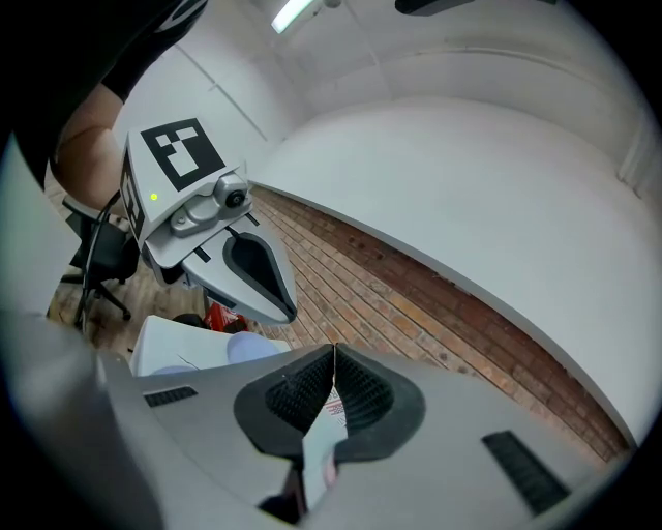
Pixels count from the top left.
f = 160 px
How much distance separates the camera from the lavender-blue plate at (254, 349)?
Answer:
21.0 in.
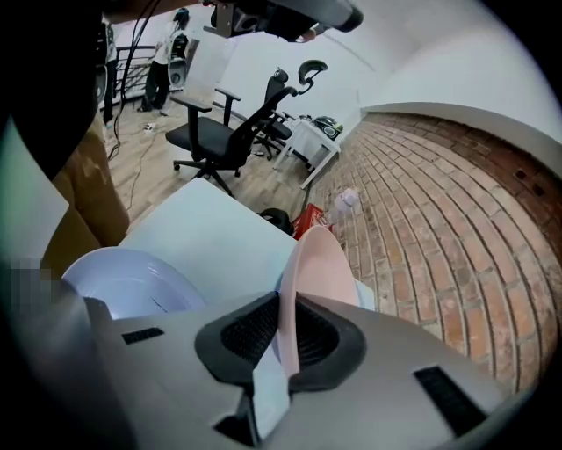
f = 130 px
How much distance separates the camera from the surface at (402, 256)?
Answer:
14.1 in.
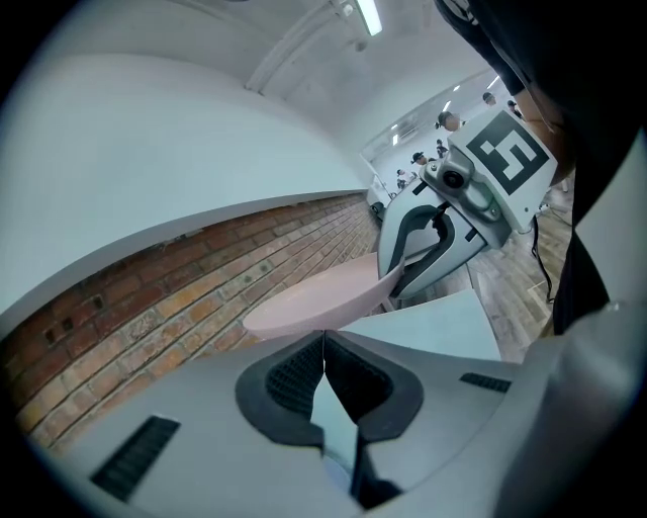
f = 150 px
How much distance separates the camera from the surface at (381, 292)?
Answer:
5.2 in.
